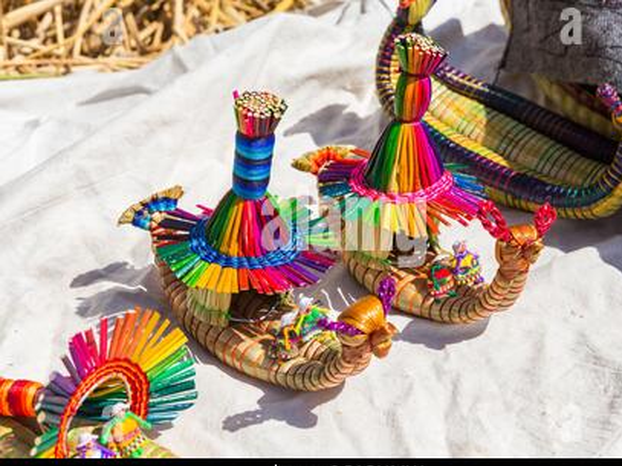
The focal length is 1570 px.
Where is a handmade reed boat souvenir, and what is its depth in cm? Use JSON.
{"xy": [260, 272], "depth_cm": 112.4}
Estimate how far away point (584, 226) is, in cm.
134.0
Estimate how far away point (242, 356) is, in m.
1.148
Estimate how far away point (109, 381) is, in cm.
107.1
